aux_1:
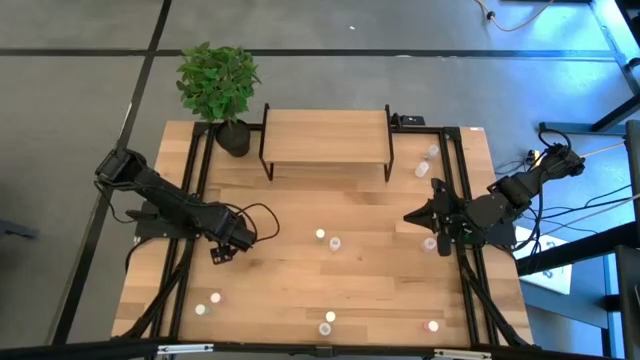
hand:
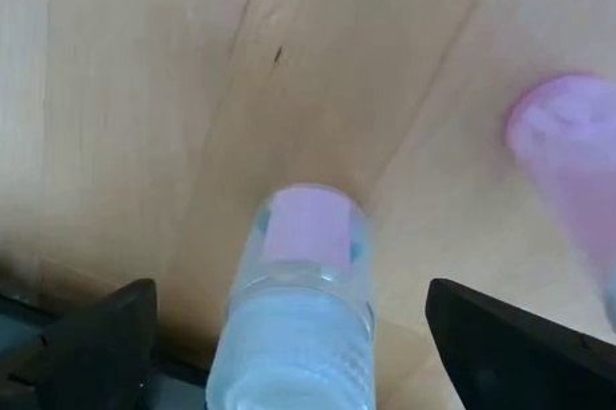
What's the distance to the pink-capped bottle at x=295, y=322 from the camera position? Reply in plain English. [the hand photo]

Roughly 80 mm from the viewpoint.

